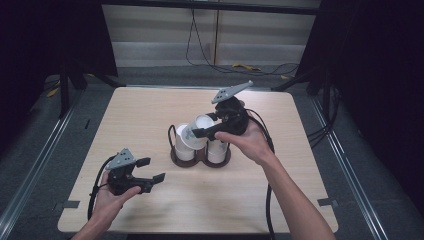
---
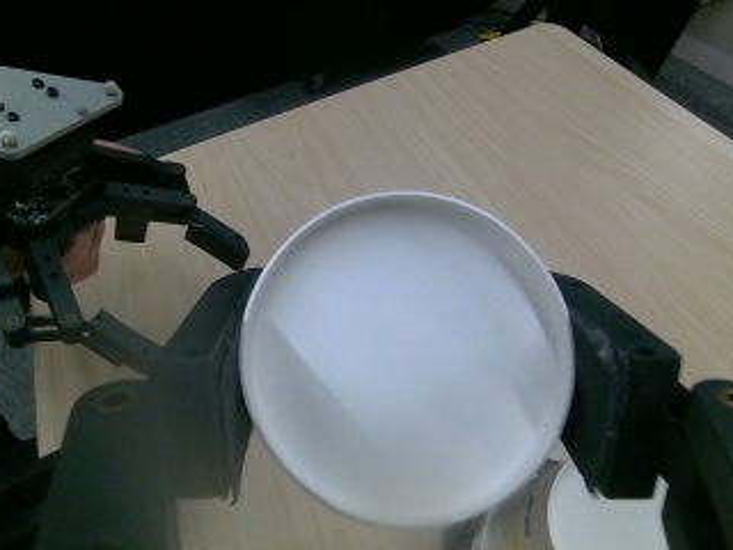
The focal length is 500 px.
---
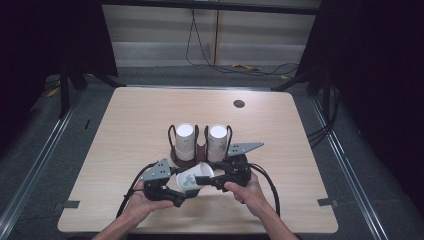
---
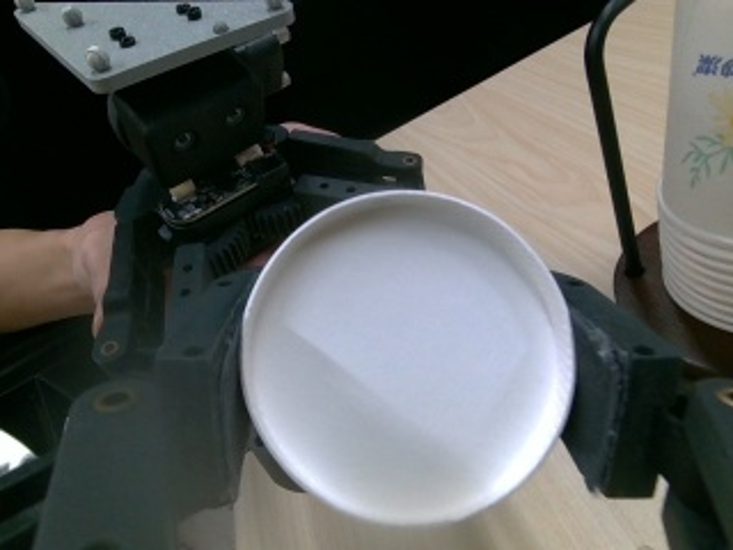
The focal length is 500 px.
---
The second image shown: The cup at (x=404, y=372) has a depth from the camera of 0.08 m.
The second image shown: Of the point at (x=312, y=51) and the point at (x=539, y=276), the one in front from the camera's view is the point at (x=539, y=276).
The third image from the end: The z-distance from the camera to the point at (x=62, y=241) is 0.24 m.
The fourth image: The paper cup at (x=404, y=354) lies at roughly 0.08 m from the camera.
